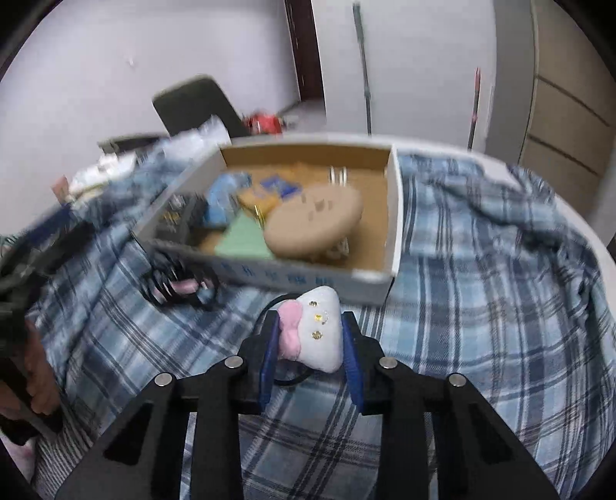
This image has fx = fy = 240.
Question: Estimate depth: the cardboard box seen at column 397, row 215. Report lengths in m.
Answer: Roughly 0.163 metres

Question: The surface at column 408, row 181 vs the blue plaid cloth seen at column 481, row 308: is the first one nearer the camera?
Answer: No

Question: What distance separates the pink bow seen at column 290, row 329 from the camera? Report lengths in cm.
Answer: Roughly 10.7 centimetres

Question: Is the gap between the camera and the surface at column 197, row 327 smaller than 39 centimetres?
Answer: Yes

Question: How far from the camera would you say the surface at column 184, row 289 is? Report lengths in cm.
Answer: Roughly 17.8 centimetres

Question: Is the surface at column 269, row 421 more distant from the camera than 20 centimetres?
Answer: No

